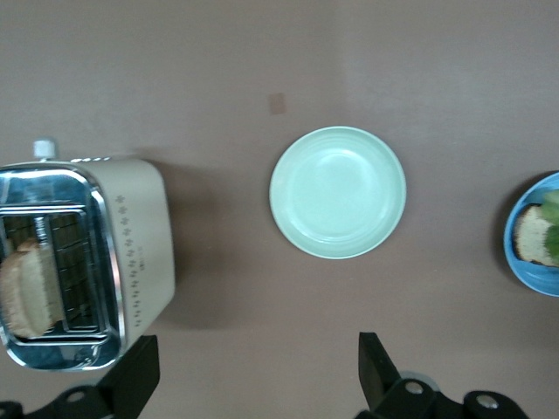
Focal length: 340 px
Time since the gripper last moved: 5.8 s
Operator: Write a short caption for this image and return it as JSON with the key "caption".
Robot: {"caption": "Toaster with bread, an empty pale green plate and a blue plate of food"}
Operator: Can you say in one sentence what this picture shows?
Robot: A toaster with bread in it, an empty pale green plate and a blue plate of food sit on a plain surface, with dark gripper parts at the bottom edge.
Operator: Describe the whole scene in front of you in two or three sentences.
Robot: A cream and chrome toaster with a slice of bread in one slot is on the left, and an empty pale green plate is near the middle. On the right, partly cut off, is a blue plate holding a piece of bread and something green. Two black gripper parts show along the bottom edge, over a plain greyish-beige surface.
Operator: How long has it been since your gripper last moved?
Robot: 5.8 seconds
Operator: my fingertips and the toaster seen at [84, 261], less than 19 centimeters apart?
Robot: No
